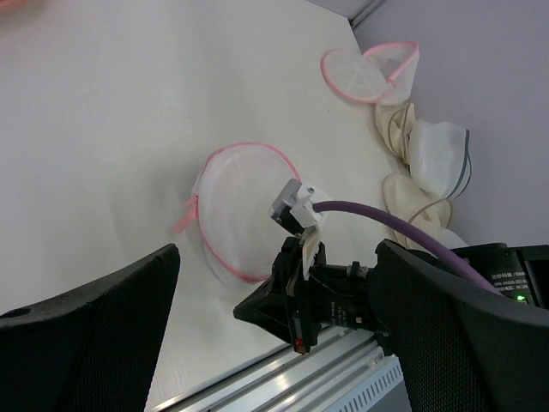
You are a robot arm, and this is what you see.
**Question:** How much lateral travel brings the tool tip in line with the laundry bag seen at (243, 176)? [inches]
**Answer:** Left 1.6 in.

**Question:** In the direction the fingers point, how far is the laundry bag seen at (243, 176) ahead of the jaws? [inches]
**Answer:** 7.8 in.

